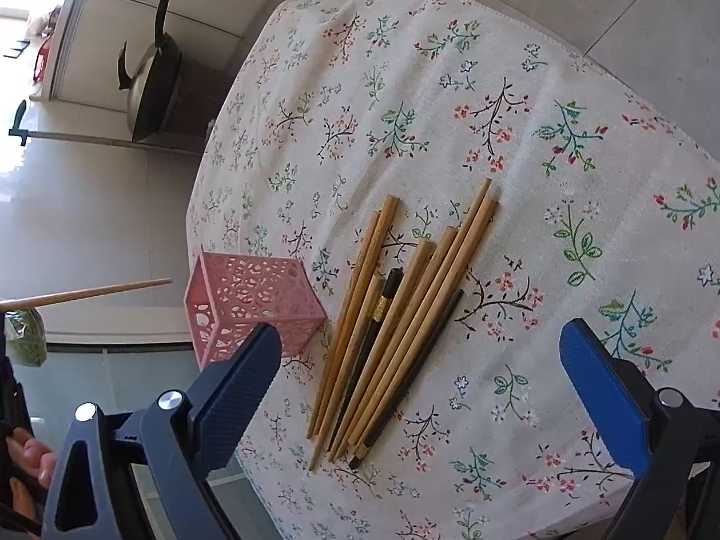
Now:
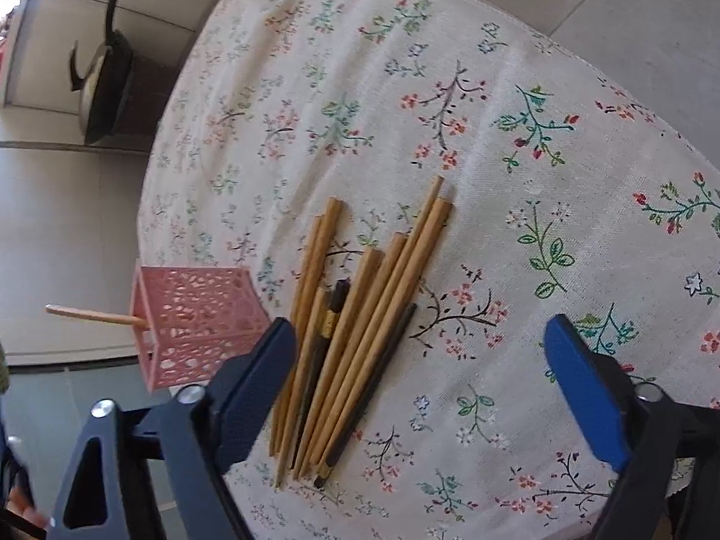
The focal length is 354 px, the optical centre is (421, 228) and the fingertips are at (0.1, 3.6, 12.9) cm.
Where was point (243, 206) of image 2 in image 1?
[301, 202]
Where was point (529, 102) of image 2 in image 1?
[566, 114]
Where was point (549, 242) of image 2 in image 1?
[581, 236]
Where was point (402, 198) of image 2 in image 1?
[454, 196]
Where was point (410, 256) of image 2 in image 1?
[459, 248]
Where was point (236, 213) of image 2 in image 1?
[293, 208]
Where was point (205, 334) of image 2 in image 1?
[261, 316]
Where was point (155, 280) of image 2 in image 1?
[215, 266]
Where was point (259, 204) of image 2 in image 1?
[317, 200]
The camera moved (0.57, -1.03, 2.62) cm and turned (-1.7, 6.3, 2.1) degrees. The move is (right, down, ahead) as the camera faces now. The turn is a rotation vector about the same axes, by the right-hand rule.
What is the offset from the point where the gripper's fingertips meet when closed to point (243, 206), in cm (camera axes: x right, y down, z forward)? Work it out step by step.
Same point in image 1: (301, 202)
Lens distortion: too large to triangulate
Depth ≈ 28.3 cm
Right of the camera ≈ -15.6 cm
Down from the camera ≈ -1.9 cm
From the fingertips = (right, down, depth) - fingertips = (-15.6, -1.9, 28.3) - (0.1, 3.6, 12.9) = (-15.7, -5.5, 15.4) cm
Is that point where the fingertips would close? no
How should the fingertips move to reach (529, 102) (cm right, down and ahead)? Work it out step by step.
Same point in image 1: (566, 114)
Lens distortion: too large to triangulate
Depth ≈ 15.9 cm
Right of the camera ≈ 5.3 cm
Down from the camera ≈ -6.2 cm
From the fingertips = (right, down, depth) - fingertips = (5.3, -6.2, 15.9) - (0.1, 3.6, 12.9) = (5.2, -9.8, 3.0) cm
Is that point where the fingertips would close? no
